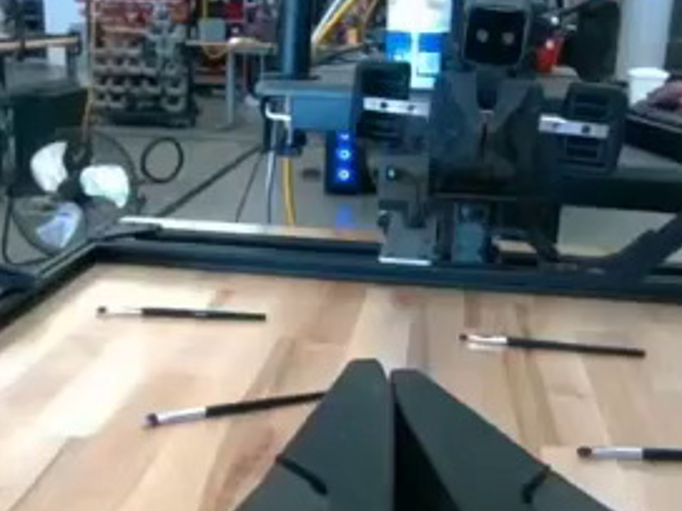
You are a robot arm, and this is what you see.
Give the depth of the point at (106, 83) relative to the camera. -> 3456 millimetres
Give the depth of the point at (66, 6) relative to the camera. -> 3672 millimetres
Give the depth of the point at (41, 384) relative to the camera. -> 422 millimetres
Give the depth of the point at (542, 389) relative to the camera. -> 430 millimetres
Give the depth of the point at (111, 376) relative to the camera. -> 429 millimetres
Give the depth of the point at (625, 359) relative to the camera. -> 461 millimetres
how about the point at (246, 444), is it farther than 530 millimetres from the camera -> no
